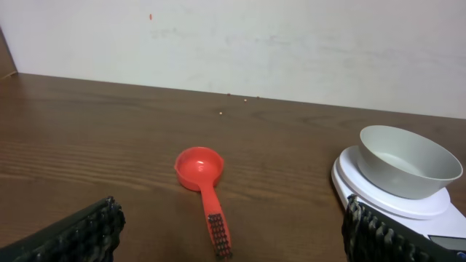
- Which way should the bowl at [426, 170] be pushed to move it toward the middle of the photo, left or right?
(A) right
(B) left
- B
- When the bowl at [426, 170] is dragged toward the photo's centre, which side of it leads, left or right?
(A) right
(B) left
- B
